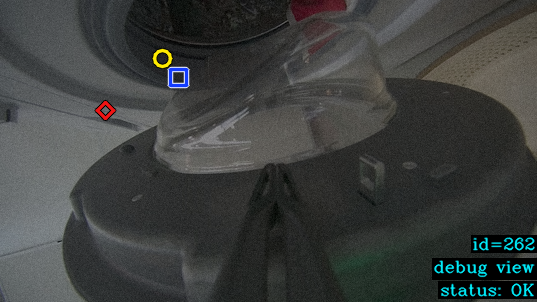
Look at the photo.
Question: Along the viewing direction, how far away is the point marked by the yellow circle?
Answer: About 27.2 centimetres.

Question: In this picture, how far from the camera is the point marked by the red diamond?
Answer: About 28.5 centimetres.

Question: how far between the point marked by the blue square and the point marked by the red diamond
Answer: About 11.2 centimetres.

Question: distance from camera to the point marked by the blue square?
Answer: About 29.8 centimetres.

